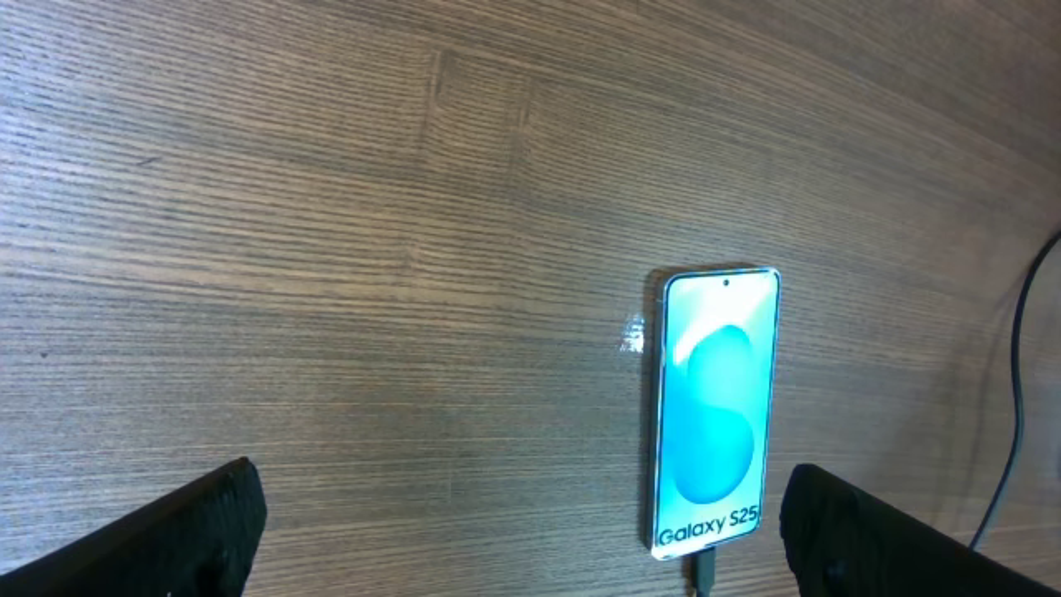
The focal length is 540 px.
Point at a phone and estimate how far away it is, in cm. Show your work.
Location: (717, 324)
Endpoints: (706, 547), (720, 270)
Span in pixels = √((720 − 706)² + (547 − 270)²) = 277 px
True span ≈ 14.5 cm
Depth = focal length × true span ÷ span in pixels = 540 × 14.5 ÷ 277 = 28.3 cm
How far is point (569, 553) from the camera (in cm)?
25.5
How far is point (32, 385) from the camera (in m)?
0.164
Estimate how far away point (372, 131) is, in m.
0.192
